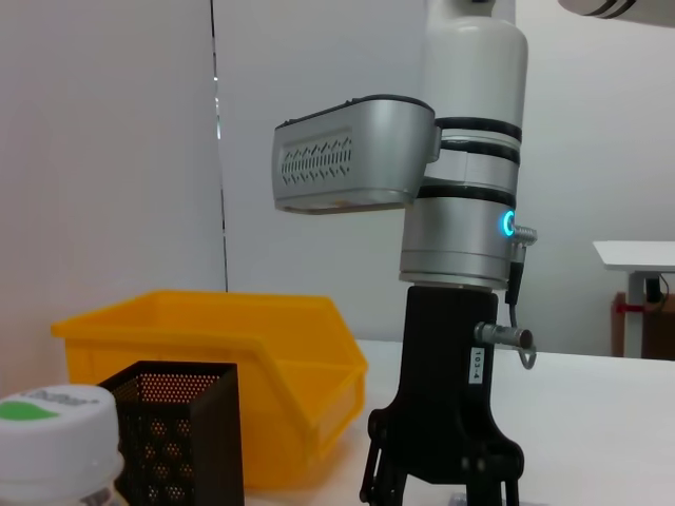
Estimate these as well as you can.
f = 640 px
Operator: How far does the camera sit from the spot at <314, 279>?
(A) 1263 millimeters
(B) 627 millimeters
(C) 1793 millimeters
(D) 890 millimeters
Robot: D
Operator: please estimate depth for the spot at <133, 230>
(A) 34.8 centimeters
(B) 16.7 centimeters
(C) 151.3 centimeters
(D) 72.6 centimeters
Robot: D
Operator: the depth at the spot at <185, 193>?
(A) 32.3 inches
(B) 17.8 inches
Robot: A
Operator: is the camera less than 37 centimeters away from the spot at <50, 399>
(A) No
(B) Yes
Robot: B
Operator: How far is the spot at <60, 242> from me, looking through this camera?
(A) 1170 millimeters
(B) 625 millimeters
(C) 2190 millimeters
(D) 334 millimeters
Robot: B
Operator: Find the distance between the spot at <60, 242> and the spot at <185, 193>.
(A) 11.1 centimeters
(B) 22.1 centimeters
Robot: B
